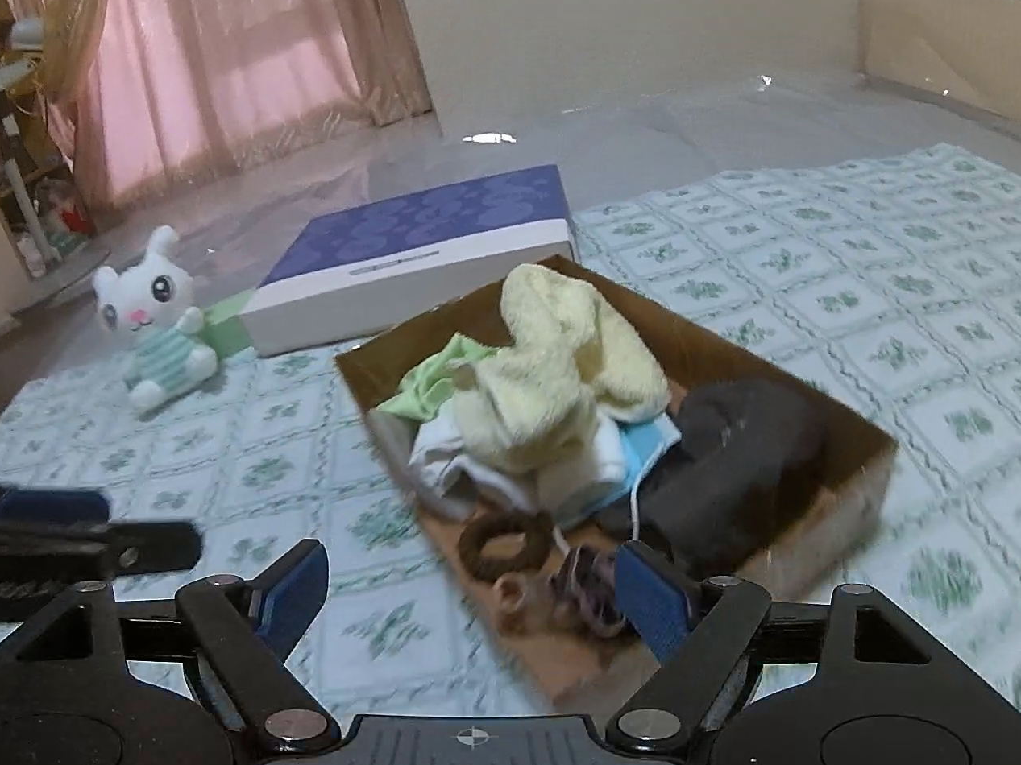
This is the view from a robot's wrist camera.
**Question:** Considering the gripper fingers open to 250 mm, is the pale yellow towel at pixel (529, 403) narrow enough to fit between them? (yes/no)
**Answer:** yes

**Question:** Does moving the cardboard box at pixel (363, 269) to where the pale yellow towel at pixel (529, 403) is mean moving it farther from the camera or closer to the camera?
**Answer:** closer

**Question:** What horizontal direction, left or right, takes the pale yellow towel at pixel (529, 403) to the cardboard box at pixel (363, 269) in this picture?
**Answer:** left

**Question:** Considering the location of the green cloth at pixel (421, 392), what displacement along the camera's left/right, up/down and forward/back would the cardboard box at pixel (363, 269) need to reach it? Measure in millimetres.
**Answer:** right 78 mm, down 132 mm, back 179 mm

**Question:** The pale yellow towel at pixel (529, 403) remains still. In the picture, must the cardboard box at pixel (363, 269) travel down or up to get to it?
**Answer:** down

